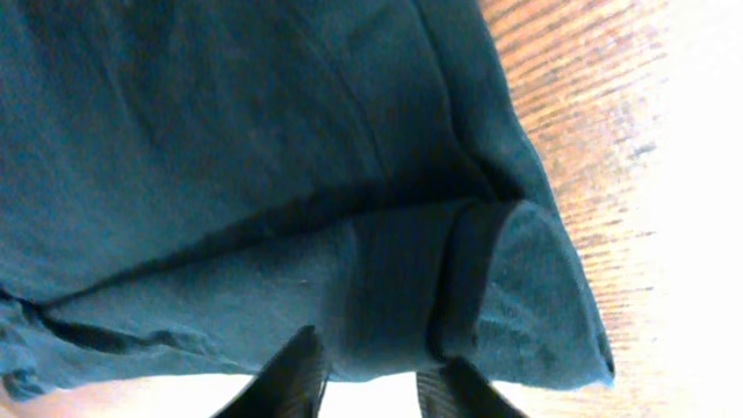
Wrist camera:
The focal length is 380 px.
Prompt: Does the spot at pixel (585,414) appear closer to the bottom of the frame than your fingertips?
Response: Yes.

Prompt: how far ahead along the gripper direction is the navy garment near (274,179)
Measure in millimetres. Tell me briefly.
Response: 30 mm forward.

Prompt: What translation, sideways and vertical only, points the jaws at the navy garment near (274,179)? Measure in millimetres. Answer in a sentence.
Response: Slide 27 mm to the left and 33 mm up.

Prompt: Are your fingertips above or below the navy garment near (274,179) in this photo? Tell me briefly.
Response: In the photo, the fingertips are below the navy garment near (274,179).

